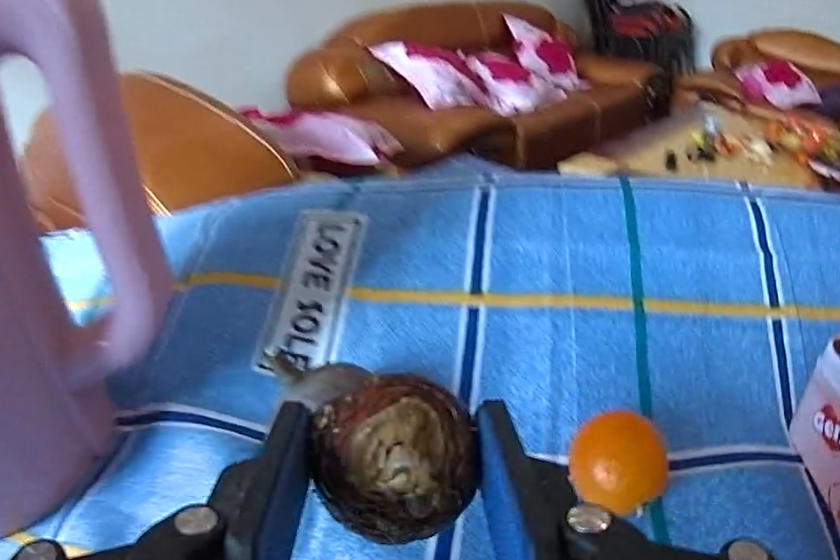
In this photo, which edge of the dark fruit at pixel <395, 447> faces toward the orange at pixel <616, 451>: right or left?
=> Right.
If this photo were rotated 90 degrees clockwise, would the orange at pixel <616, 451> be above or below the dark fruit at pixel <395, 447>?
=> Below.
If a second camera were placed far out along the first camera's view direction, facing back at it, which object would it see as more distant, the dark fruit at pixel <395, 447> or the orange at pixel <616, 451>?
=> The dark fruit.
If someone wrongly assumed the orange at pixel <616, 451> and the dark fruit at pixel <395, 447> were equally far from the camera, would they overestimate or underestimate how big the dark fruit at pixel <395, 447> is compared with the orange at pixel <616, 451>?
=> Overestimate.
